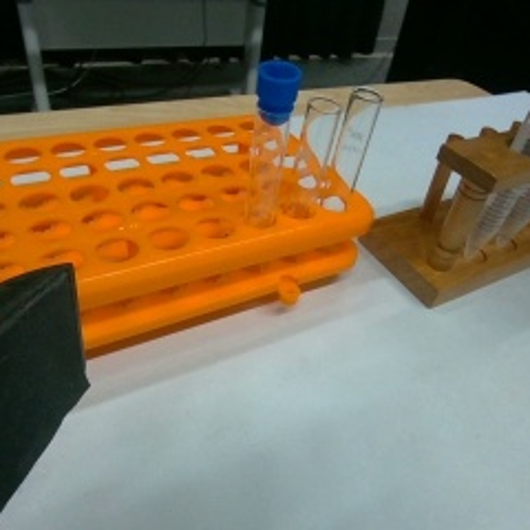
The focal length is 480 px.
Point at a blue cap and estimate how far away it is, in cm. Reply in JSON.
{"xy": [281, 73], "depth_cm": 18.2}
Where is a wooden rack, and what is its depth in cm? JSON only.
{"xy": [416, 237], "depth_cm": 29.7}
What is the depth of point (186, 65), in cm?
216.2
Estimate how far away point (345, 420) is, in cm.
21.0
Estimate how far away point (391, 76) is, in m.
1.541
